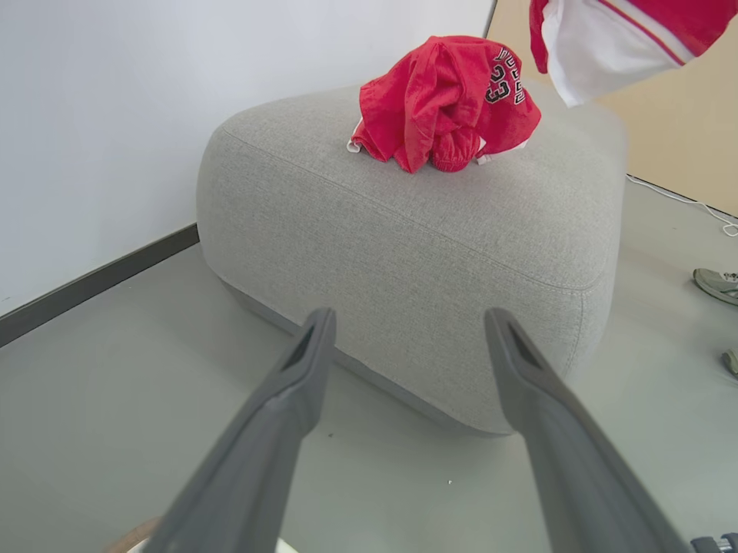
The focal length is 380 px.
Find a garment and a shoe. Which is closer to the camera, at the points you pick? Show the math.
Garment: pixel (450, 112), depth ≈ 37.9 cm
Shoe: pixel (720, 285), depth ≈ 108.6 cm
Compare the depths: 37.9 < 108.6
Closer: garment
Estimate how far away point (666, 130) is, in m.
1.637
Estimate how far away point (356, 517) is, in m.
0.459
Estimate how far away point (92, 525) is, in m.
0.389
